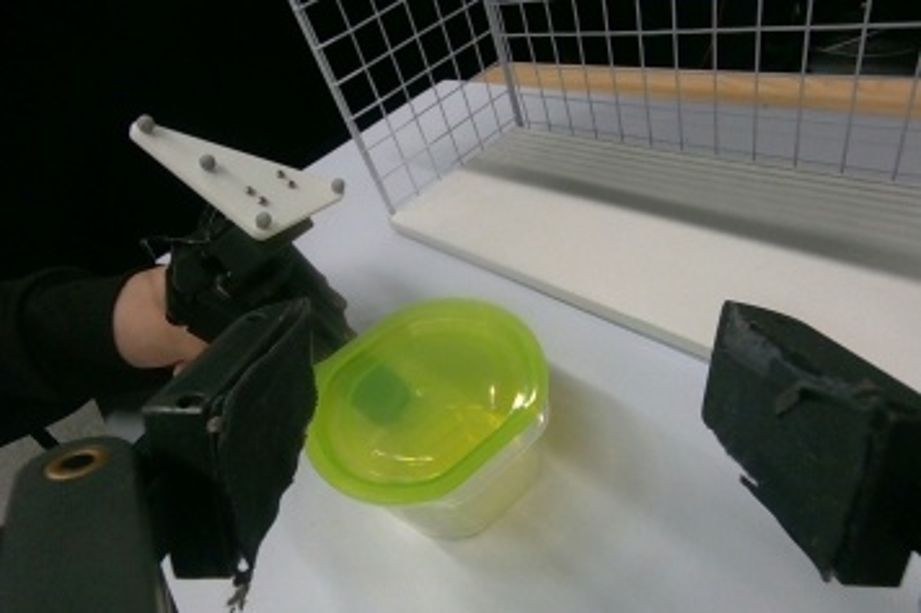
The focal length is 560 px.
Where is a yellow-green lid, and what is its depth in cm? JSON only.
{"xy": [433, 384], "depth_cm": 24.7}
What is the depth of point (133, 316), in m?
0.314
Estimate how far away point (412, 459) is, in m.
0.223
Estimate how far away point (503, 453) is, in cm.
19.9
